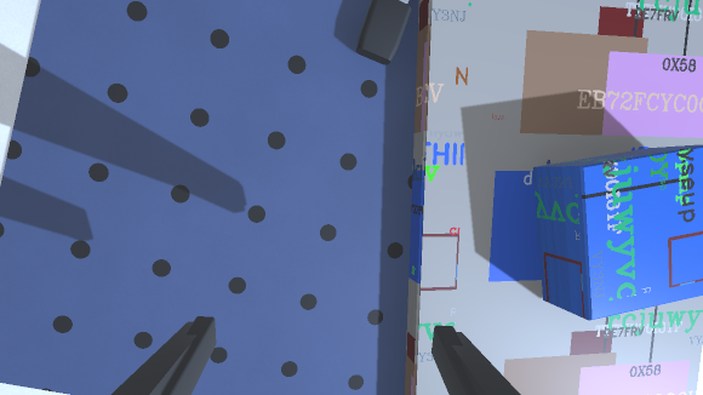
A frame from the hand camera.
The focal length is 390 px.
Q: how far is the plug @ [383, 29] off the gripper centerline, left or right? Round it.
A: Roughly 2 centimetres to the right for the plug @ [383, 29].
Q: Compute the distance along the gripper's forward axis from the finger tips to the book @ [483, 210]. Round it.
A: About 5 centimetres.
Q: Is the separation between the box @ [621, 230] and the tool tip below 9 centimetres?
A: no
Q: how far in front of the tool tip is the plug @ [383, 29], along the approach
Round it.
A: 6 centimetres more.
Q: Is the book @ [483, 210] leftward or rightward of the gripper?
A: I'd say right.
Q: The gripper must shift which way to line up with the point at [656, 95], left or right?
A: From what I can see, right.
